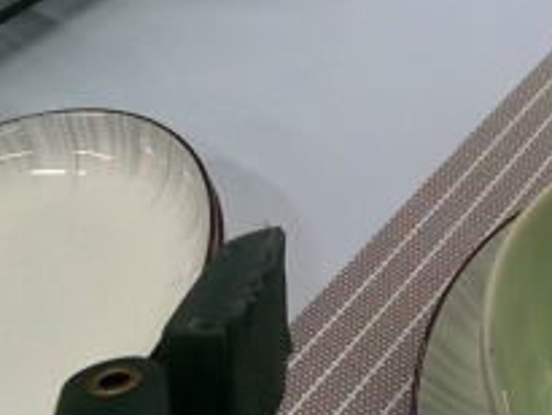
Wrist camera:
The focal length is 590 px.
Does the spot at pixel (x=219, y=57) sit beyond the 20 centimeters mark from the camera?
yes
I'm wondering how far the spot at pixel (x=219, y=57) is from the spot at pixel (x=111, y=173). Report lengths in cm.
about 11.6 centimeters
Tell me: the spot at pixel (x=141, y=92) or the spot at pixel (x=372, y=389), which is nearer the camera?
the spot at pixel (x=372, y=389)
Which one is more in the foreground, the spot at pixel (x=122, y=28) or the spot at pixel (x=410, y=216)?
the spot at pixel (x=410, y=216)
